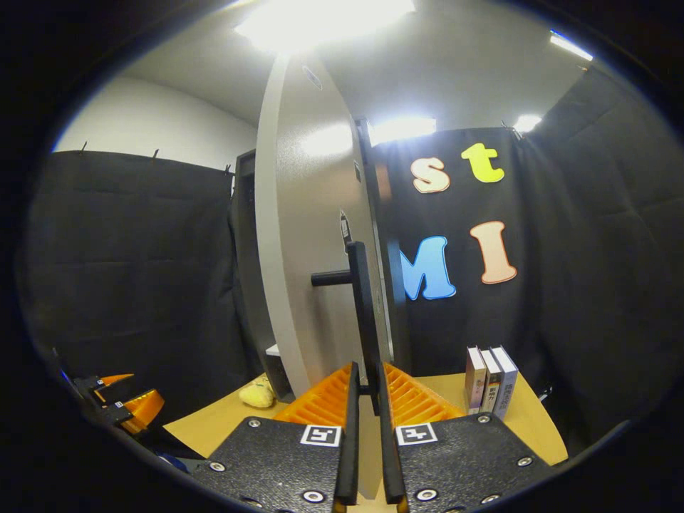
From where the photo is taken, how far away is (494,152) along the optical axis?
868 millimetres

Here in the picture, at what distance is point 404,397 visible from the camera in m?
0.093

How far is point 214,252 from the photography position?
1.129 meters

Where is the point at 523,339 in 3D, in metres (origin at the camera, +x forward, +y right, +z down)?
(0.699, 0.787, 0.415)

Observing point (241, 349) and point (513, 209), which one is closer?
point (513, 209)

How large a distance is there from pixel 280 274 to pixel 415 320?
92.6cm

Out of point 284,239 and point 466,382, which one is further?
point 466,382

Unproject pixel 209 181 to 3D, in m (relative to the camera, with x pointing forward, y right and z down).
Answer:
(1.126, -0.803, -0.507)

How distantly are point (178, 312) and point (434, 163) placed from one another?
4.932 feet

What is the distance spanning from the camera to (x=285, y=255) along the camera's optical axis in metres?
0.128

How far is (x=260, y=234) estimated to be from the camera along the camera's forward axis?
0.418ft

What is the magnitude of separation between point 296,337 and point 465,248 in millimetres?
943

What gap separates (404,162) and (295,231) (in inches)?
43.74

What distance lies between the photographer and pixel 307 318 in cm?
13.7

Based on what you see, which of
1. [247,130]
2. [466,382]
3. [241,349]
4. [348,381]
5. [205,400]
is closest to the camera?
[348,381]

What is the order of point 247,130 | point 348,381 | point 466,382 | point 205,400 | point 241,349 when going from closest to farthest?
point 348,381 → point 466,382 → point 205,400 → point 241,349 → point 247,130

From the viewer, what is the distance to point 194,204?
1028mm

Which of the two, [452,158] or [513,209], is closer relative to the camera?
[513,209]

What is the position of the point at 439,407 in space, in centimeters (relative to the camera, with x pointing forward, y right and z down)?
(7.6, 4.3, 7.9)

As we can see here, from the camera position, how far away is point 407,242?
3.217 feet

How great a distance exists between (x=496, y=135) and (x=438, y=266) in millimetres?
918

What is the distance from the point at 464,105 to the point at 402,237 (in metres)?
2.013

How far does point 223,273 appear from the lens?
3.792 feet
